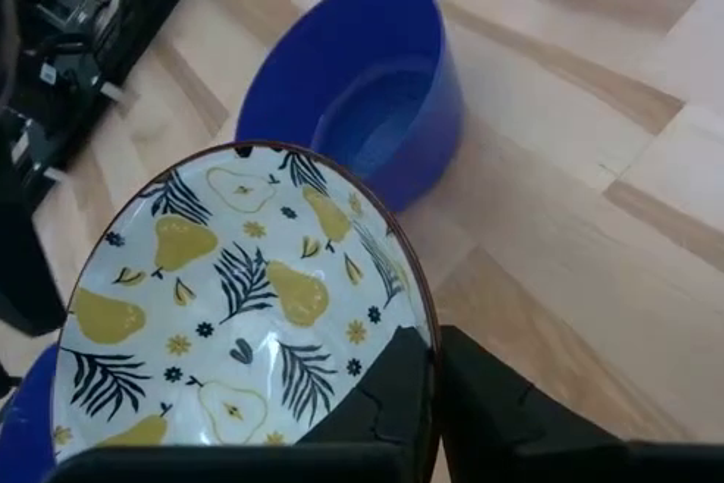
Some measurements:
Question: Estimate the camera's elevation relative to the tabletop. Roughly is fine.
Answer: around 18 cm

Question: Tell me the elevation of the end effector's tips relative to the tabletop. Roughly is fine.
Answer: around 8 cm

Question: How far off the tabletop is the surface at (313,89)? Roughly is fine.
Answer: around 2 cm

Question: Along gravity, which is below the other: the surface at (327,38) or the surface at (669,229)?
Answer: the surface at (669,229)

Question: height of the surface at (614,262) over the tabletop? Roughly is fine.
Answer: around 0 cm

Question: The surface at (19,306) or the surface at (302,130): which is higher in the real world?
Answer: the surface at (19,306)

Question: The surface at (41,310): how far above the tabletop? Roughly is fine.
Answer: around 12 cm

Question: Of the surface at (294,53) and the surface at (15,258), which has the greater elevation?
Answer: the surface at (15,258)

